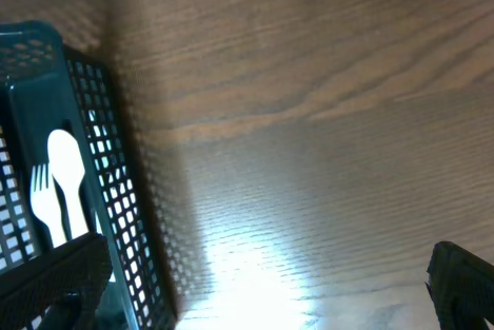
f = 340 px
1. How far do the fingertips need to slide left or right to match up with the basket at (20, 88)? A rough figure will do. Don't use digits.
Left: twenty-three centimetres
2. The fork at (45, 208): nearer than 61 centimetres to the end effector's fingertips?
Yep
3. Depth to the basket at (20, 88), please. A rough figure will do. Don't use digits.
Thirty-one centimetres
